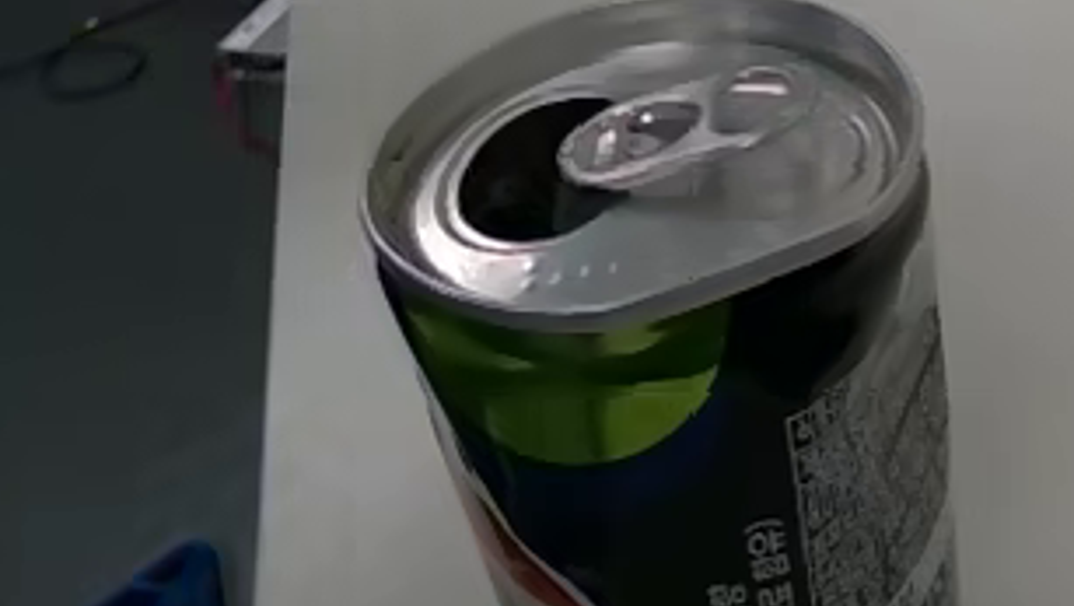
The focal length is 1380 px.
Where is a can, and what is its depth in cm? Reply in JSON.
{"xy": [680, 345], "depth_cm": 11.1}
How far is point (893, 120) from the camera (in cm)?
12.8
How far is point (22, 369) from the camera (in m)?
1.62
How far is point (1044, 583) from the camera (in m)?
0.20
